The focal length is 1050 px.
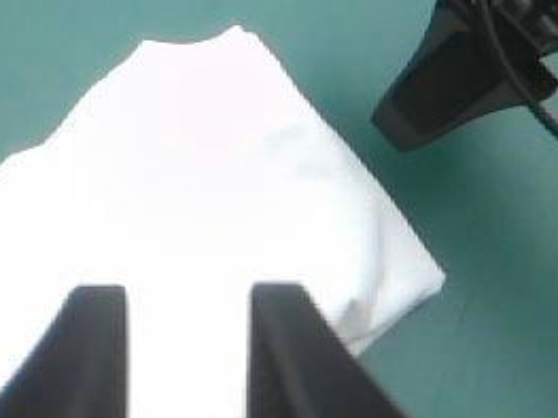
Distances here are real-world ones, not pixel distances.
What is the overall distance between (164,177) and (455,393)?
159mm

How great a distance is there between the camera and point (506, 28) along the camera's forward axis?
15.17 inches

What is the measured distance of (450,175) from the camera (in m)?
0.52

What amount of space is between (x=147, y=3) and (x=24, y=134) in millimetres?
95

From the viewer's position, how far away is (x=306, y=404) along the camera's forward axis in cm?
9.2

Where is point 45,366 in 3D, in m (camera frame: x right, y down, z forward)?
(-0.021, 0.014, 0.096)

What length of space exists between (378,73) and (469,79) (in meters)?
0.13

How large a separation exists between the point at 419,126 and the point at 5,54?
0.673ft

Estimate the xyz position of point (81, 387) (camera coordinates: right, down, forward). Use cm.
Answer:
(-1.7, 1.5, 9.2)

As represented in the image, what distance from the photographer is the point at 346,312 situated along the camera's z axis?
44.2 cm

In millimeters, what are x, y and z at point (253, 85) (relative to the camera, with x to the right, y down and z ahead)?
(-11, -56, 473)

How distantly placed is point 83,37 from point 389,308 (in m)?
0.20

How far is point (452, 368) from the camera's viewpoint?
48.5 cm

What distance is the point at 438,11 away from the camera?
1.344 ft

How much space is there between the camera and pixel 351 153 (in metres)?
0.48

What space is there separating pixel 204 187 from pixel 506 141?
0.17m

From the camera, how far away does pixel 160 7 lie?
52.4cm

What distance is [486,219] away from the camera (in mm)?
514
